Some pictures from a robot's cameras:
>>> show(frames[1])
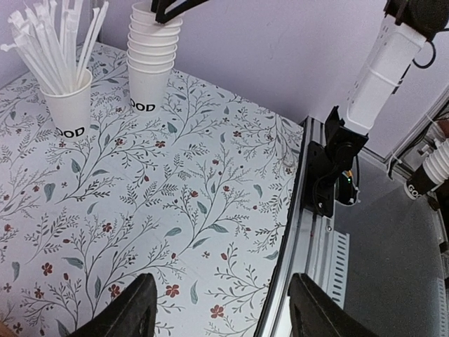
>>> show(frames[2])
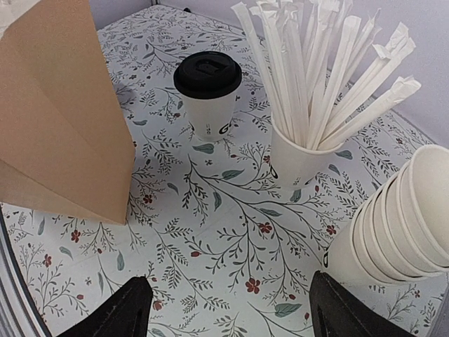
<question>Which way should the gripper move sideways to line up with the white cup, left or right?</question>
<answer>right</answer>
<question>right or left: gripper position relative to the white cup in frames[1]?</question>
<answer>right</answer>
